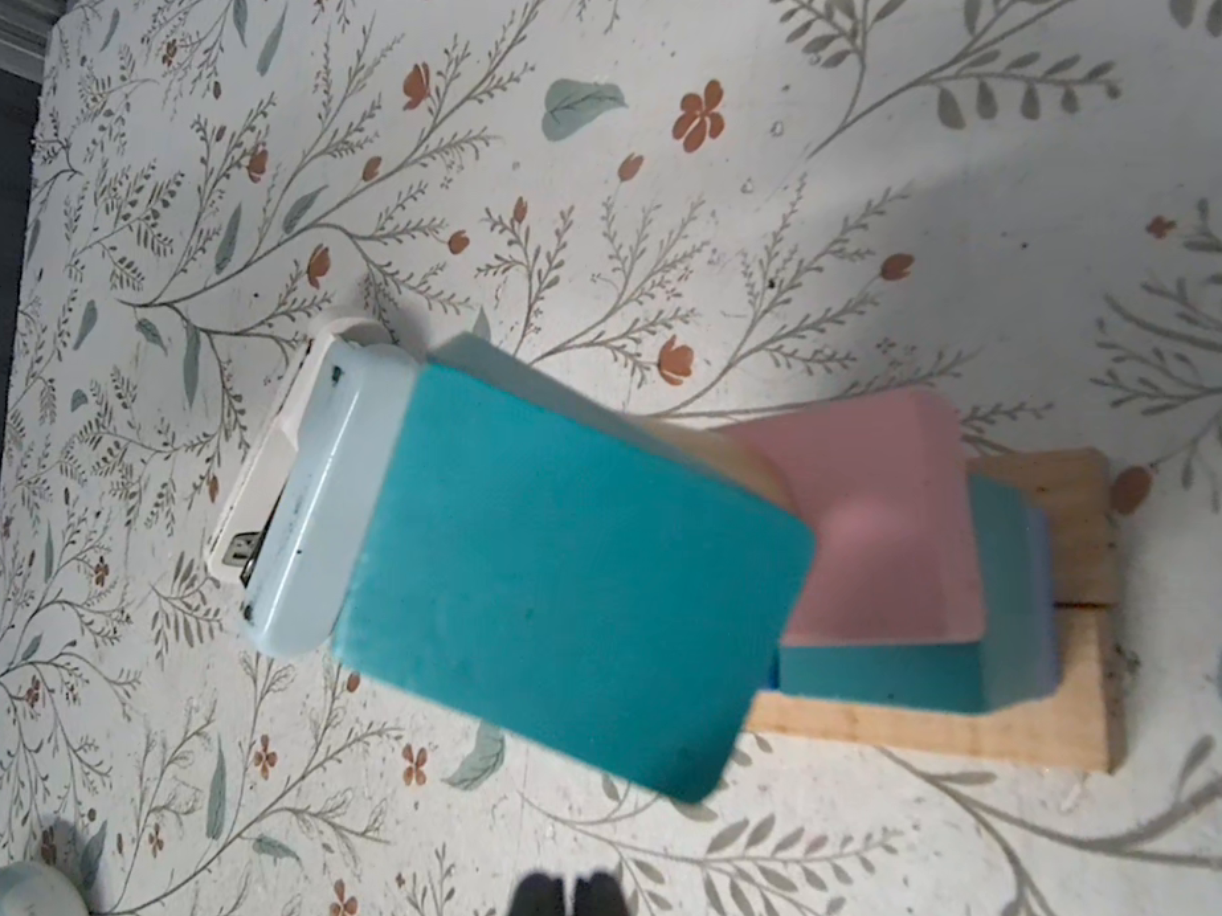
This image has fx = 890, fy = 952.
### The gripper's maximum opening is 0.02 m. Is the teal block at pixel (x=579, y=585) too wide to go between the fingers? (Y/N)
Y

### Horizontal direction for moving the pink block at pixel (x=870, y=458) to the teal block at pixel (x=579, y=585)? (left/right)
Left

